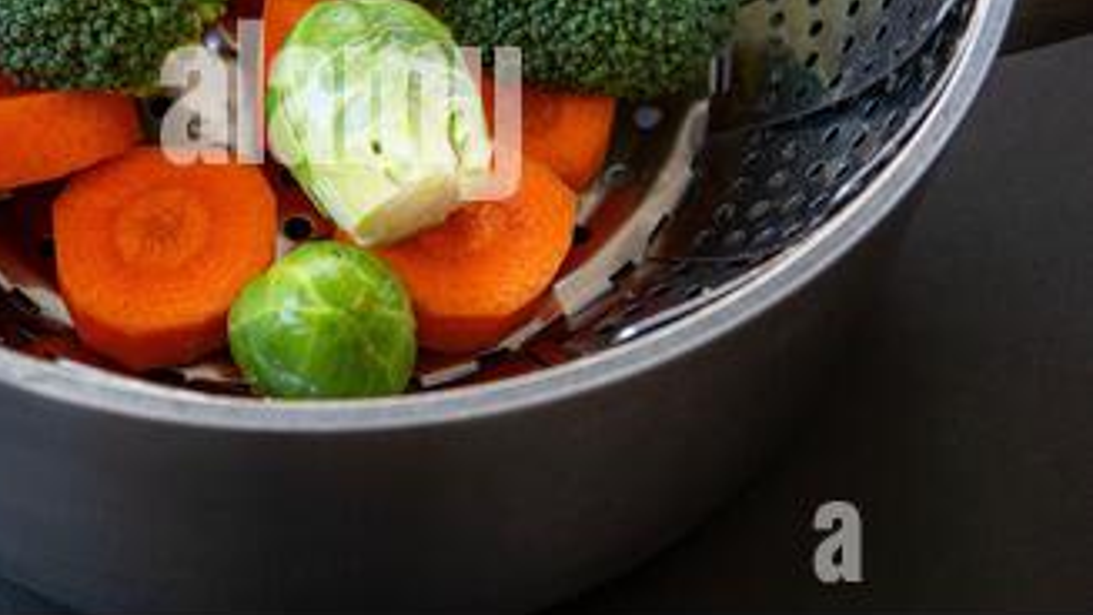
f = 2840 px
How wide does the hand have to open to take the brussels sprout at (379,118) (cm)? Somewhere near 3.3 centimeters.
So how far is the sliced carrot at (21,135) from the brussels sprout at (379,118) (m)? Straight line: 0.059 meters.
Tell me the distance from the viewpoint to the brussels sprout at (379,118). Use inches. Its depth is about 17.7 inches.
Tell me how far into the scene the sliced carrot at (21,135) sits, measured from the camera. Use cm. I'd say 46.2 centimeters.
